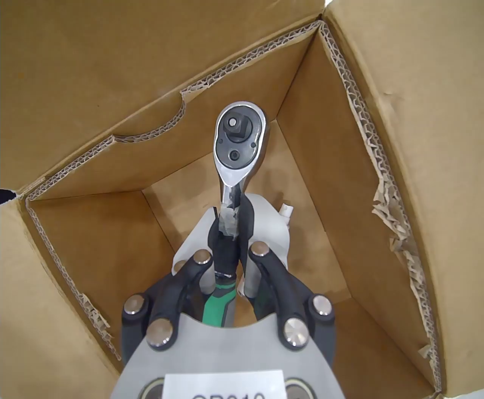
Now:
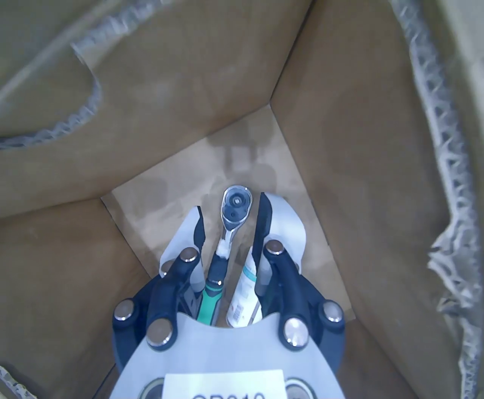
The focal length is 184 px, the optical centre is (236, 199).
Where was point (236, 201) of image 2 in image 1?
moved
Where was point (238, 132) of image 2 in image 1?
hidden
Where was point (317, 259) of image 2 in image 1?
[315, 243]
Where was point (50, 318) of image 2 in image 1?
[115, 270]
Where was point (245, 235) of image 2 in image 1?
hidden
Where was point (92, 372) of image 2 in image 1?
hidden
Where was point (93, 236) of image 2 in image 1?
[139, 218]
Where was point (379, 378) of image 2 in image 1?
[370, 340]
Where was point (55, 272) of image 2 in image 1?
[117, 239]
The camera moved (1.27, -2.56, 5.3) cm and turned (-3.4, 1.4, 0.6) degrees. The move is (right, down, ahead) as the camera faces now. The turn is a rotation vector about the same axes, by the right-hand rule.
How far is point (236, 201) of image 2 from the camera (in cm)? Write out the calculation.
Same point in image 1: it moved, so can't triangulate
Depth ≈ 18.1 cm
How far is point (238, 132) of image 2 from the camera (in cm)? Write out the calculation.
Same point in image 1: hidden, so can't triangulate
Depth ≈ 18.9 cm
